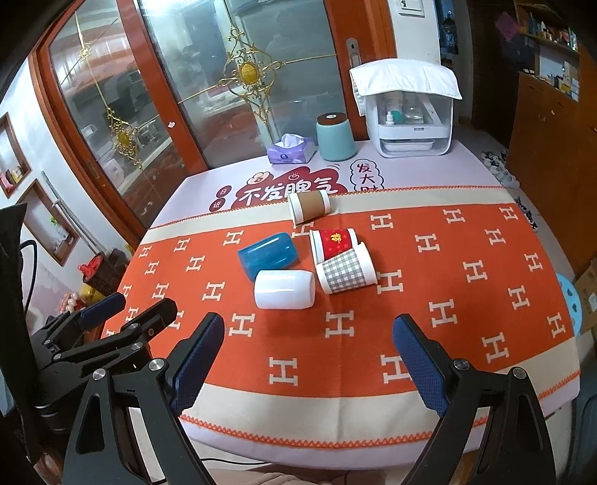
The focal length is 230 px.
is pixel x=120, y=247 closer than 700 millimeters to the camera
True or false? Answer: False
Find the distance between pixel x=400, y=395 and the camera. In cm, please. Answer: ~25.2 centimeters
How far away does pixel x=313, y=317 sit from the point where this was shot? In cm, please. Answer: ~37.6 centimeters
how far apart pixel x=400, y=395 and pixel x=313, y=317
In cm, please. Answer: ~19.4 centimeters
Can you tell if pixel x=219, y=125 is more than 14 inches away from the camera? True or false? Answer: True
